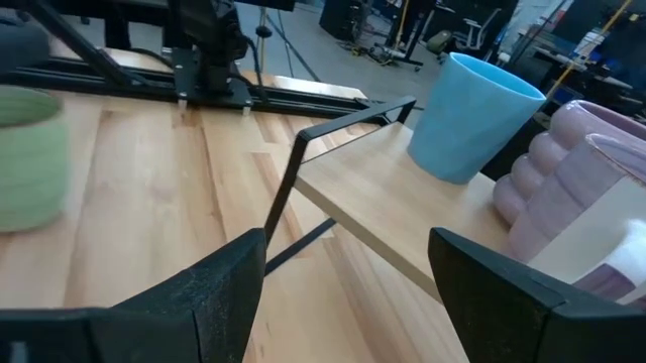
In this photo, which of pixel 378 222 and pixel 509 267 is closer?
pixel 509 267

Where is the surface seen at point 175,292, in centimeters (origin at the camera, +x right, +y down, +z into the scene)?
(-2.8, 2.1, 6.3)

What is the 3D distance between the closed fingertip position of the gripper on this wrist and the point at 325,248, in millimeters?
296

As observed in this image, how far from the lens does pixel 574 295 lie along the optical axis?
0.062 metres

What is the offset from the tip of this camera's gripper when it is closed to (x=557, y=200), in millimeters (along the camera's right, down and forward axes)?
(123, -9, 73)

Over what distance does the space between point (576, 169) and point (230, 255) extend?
0.189 m

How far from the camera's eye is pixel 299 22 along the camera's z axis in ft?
15.296

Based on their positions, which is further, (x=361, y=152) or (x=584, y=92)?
(x=584, y=92)

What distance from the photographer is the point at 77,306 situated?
265 millimetres

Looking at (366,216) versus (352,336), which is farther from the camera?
(352,336)

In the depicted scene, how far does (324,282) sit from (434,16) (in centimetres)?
560.5

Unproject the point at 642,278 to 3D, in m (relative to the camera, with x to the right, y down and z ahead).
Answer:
(0.134, 0.039, 0.135)

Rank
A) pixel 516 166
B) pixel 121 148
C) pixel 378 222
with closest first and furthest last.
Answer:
1. pixel 378 222
2. pixel 516 166
3. pixel 121 148

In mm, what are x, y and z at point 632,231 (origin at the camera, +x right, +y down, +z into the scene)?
(141, 22, 146)

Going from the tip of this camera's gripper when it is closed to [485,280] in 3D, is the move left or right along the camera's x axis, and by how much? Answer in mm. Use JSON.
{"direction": "right", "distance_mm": 28}

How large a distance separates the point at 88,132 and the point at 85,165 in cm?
7.1

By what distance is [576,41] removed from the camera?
2.347 metres

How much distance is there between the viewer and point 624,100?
2.324 meters

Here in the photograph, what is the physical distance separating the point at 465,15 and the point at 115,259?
5698 millimetres

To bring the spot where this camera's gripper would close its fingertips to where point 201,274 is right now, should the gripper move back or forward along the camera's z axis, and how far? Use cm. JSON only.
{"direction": "back", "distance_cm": 3.8}

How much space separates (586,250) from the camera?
165 millimetres

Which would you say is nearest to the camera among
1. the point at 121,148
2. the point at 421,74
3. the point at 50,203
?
the point at 50,203

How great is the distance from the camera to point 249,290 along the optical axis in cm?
8.7

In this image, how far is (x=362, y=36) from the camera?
4675 mm

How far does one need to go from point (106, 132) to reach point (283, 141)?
255 mm

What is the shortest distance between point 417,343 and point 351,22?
495.8cm

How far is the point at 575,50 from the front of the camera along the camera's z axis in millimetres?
2298
